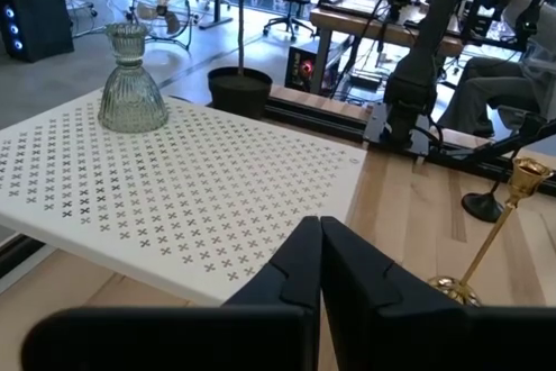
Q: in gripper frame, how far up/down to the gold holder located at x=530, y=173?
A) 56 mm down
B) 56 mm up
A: A
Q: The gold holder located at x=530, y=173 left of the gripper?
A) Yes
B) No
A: B
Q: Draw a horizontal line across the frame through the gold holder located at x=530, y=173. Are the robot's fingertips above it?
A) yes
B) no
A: B
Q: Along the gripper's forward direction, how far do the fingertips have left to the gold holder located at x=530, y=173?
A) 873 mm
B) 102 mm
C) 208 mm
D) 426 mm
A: C
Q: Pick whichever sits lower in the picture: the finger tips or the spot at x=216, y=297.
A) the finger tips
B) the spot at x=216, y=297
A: B
